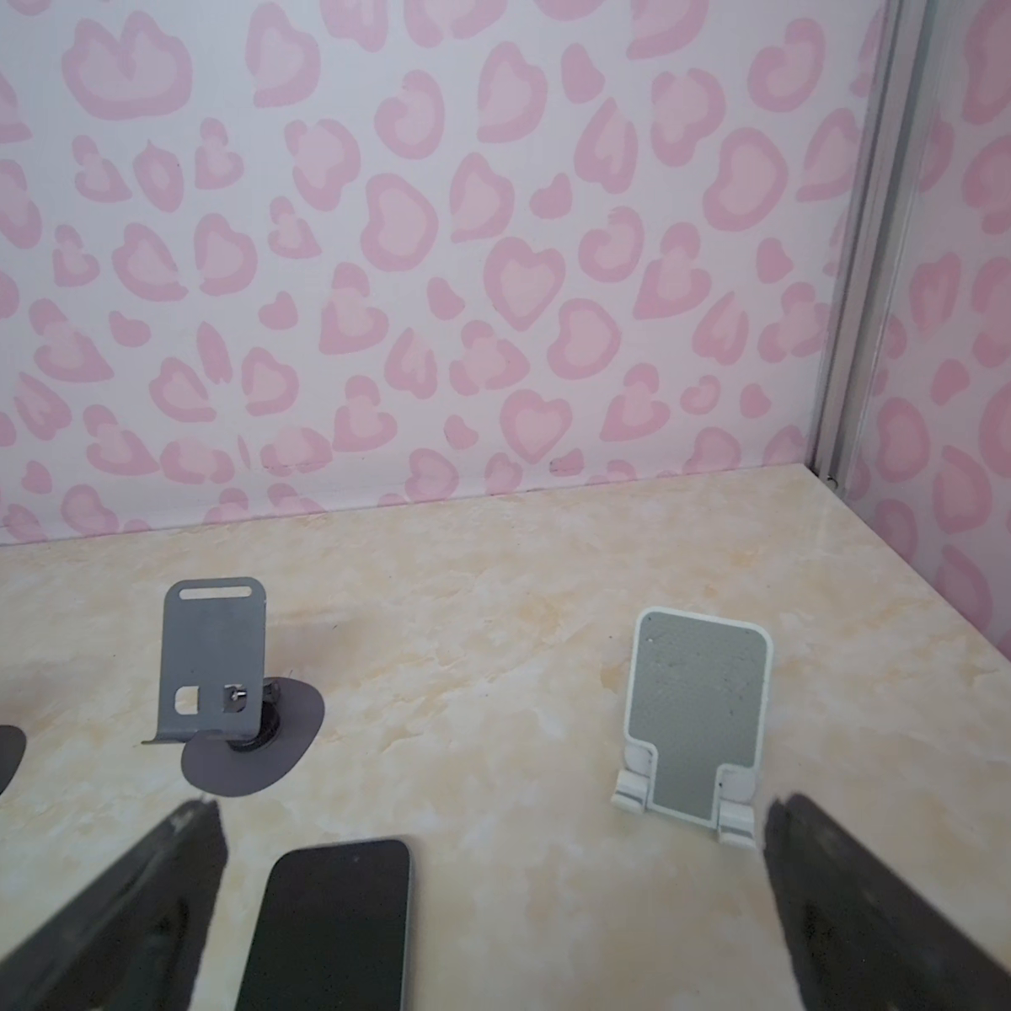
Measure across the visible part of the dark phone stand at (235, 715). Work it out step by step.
Physical size ≈ 12.2 cm
Edge pixels: (224, 796), (255, 579)
Apparent size = sqrt((255 - 224)^2 + (796 - 579)^2) = 219 px
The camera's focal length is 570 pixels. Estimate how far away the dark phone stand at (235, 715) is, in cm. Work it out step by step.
Distance from the camera = focal length * physical size / apparent size = 570 * 12.2 / 219 = 31.8 cm
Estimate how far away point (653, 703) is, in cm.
29.0
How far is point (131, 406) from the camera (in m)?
0.572
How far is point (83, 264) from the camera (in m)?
0.513
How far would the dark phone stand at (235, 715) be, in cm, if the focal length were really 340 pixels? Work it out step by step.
Distance from the camera = focal length * physical size / apparent size = 340 * 12.2 / 219 = 18.9 cm
